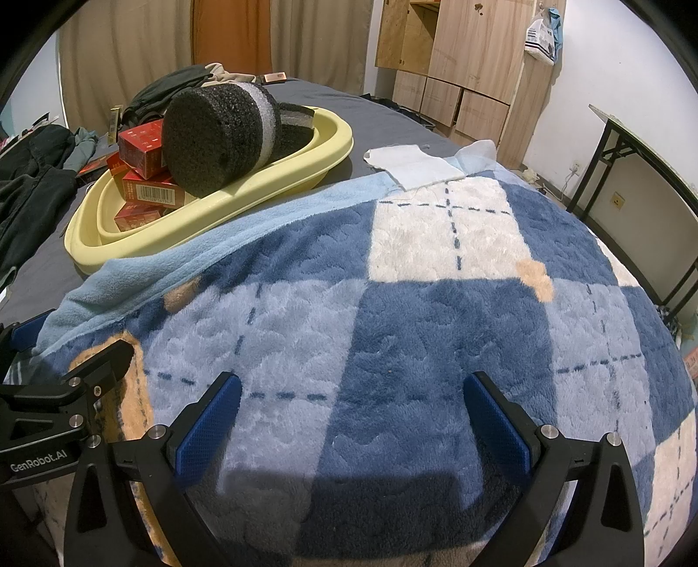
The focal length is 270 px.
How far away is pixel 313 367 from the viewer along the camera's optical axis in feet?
0.370

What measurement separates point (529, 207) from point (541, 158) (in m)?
1.871

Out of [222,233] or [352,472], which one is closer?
[352,472]

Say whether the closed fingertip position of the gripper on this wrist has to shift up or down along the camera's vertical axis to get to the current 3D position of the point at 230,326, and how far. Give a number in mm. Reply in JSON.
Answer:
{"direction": "up", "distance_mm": 24}

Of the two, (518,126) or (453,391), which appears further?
(518,126)

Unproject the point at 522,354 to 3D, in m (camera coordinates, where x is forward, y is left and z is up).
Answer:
(0.112, -0.083, -0.026)

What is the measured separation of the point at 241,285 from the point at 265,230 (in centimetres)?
4.1

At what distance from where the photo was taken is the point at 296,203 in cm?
17.8

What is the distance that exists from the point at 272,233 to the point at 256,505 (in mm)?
144

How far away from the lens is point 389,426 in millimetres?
97

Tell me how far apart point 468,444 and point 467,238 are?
0.403 ft

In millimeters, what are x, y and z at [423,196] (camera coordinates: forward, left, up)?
(188, -54, 79)

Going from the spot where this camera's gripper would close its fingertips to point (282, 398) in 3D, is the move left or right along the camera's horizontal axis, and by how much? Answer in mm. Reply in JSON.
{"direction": "left", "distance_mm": 29}

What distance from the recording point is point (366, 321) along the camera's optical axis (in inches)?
4.95

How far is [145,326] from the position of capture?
117mm

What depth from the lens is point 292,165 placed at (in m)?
0.181

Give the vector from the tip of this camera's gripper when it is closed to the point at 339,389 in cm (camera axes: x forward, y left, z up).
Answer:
(-2.2, 0.6, 0.1)

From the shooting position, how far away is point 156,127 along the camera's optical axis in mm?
170

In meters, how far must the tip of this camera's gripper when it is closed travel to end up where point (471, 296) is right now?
0.073

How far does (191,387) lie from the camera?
0.101m

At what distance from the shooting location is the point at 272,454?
89 millimetres

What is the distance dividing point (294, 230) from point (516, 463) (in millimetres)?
162

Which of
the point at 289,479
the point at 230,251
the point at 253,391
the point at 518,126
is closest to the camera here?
the point at 289,479

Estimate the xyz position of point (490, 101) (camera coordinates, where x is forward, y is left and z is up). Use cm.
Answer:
(113.2, -83.0, 119.1)

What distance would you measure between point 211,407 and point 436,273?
0.407 ft

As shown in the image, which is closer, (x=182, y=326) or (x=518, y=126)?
(x=182, y=326)

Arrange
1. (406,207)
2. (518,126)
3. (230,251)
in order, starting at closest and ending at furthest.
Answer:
(230,251)
(406,207)
(518,126)
